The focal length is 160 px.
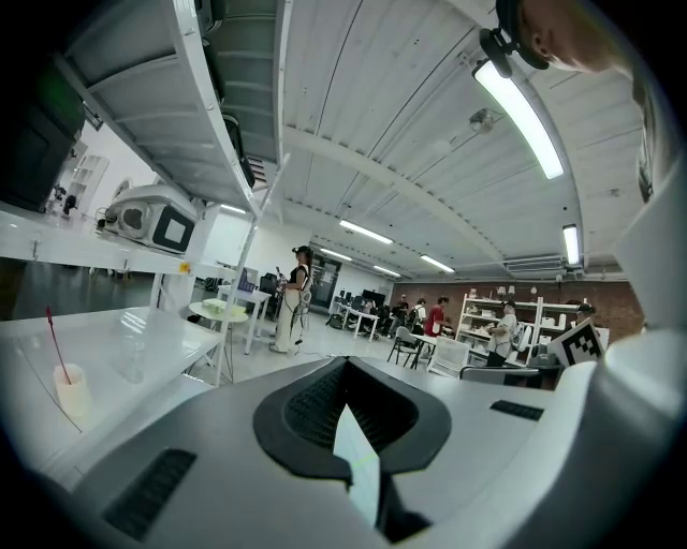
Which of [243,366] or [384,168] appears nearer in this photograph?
[243,366]

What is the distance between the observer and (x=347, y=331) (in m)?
4.628

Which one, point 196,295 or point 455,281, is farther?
point 455,281

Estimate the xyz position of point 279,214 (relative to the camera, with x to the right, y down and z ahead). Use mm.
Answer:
(-1631, -1504, 3783)

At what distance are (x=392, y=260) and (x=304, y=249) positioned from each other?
9.856ft

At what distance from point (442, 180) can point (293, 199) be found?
3029 mm

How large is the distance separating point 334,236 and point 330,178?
2036mm

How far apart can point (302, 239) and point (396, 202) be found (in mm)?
2723

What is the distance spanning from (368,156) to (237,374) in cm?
296.4

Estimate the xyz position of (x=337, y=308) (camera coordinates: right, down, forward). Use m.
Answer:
(-0.204, 1.005, 4.735)

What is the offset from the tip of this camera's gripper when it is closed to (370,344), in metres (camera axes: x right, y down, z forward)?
(0.662, 1.738, 3.790)

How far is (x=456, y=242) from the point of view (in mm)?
3128

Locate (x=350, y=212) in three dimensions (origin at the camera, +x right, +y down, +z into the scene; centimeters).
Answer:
(13.1, -135.8, 342.0)

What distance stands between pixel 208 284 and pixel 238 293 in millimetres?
2383

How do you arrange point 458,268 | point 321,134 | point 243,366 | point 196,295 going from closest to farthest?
1. point 243,366
2. point 321,134
3. point 196,295
4. point 458,268

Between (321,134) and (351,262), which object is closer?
(321,134)

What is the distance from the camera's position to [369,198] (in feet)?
9.025

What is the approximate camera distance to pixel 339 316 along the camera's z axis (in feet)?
15.860

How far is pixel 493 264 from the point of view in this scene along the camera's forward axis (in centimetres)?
320.3

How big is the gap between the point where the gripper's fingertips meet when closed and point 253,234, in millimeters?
1108

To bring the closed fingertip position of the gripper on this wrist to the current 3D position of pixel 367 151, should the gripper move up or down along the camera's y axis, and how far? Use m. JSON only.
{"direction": "up", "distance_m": 1.650}

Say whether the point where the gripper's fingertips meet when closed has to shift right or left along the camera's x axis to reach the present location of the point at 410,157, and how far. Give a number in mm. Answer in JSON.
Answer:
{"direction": "right", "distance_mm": 812}

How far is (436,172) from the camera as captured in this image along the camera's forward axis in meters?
1.736

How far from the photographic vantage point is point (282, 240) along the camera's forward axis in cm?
414.7

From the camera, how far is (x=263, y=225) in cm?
397.9

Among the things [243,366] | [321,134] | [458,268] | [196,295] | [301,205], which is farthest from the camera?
[458,268]

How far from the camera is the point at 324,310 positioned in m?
4.762
